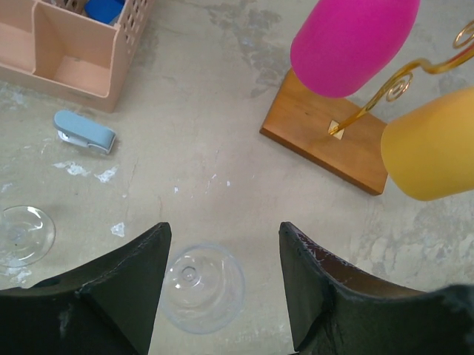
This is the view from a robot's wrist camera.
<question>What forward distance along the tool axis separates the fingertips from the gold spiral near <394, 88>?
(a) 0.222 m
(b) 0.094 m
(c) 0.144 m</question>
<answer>(a)</answer>
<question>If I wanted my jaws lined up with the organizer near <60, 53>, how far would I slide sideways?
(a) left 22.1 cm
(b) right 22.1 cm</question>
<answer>(a)</answer>
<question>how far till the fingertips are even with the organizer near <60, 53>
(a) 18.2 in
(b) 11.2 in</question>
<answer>(b)</answer>
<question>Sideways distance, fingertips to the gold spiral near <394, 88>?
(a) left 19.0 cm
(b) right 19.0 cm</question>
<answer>(b)</answer>
